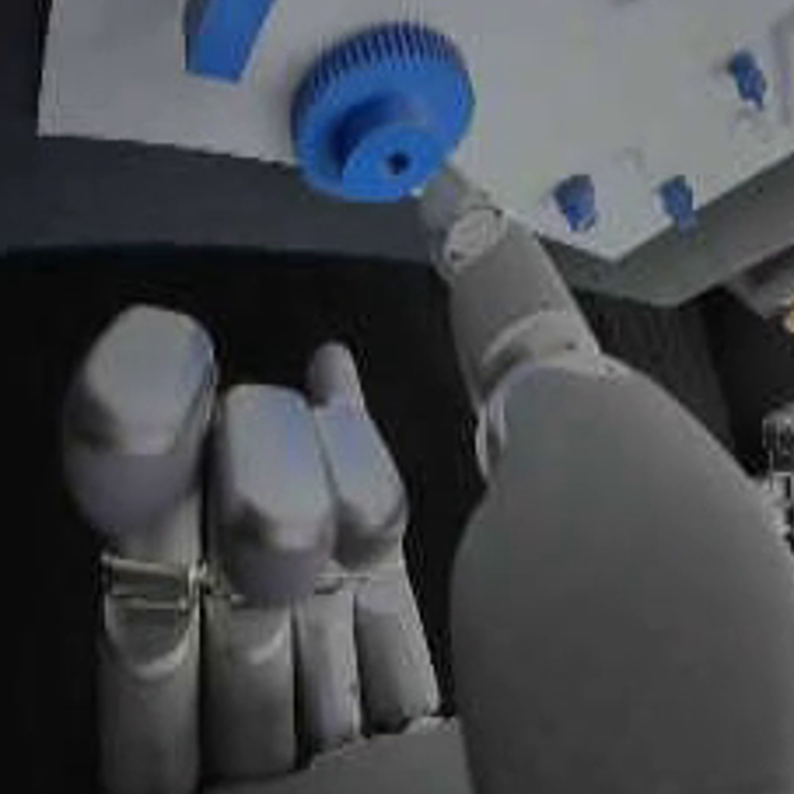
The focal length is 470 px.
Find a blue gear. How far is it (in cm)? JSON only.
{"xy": [369, 117], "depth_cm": 12.2}
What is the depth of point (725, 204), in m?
0.348
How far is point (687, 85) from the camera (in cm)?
17.3
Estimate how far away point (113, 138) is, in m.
0.108
